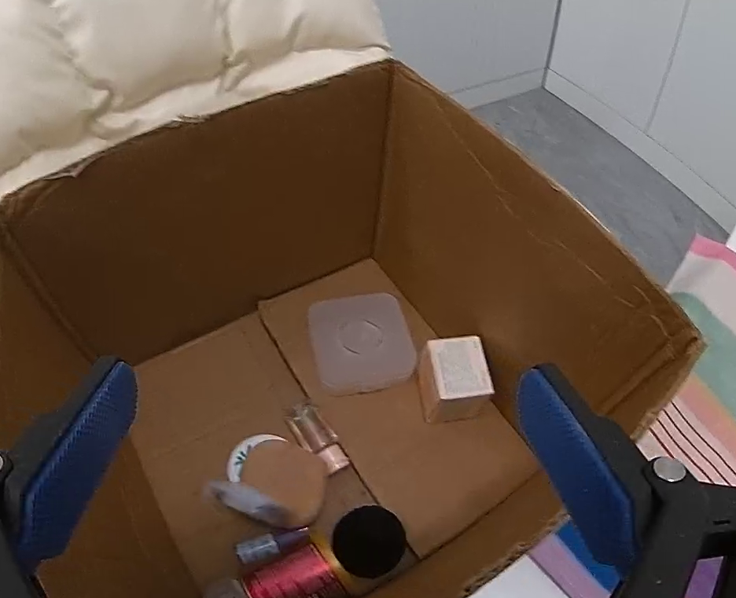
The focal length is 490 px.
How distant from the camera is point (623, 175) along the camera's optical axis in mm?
1216

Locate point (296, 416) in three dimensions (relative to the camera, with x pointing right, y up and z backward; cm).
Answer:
(-5.4, -9.3, -37.1)

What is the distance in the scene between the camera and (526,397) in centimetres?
10.9

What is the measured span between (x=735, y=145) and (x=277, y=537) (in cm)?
132.8

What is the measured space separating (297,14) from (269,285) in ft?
0.918

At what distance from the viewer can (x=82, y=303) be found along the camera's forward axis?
298 millimetres

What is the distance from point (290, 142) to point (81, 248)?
156mm

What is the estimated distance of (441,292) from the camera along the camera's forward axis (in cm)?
38.9

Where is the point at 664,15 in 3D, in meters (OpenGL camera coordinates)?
(0.816, 0.706, -0.941)

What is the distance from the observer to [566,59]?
1323 mm

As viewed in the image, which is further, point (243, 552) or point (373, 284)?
point (373, 284)

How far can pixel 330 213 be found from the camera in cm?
38.4

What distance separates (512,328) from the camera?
327mm

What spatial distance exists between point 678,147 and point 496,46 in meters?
0.615

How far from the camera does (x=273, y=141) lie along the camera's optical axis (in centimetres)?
29.9

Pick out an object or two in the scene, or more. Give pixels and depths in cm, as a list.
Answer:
- frosted square case (362,341): 39.2 cm
- black cap (369,541): 30.8 cm
- cream chair (164,24): 37.3 cm
- white translucent eyelash-curler case (248,502): 32.3 cm
- open cardboard box (478,204): 30.6 cm
- tan powder puff (285,479): 34.6 cm

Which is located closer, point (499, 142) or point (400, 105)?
point (499, 142)

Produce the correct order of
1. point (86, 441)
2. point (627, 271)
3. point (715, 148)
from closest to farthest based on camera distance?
point (86, 441) → point (627, 271) → point (715, 148)
